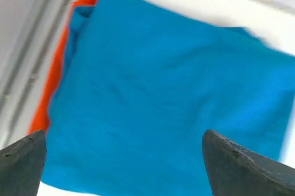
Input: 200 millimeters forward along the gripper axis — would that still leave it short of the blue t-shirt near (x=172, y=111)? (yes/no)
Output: No.
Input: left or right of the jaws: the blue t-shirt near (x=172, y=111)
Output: Right, judging by the image.
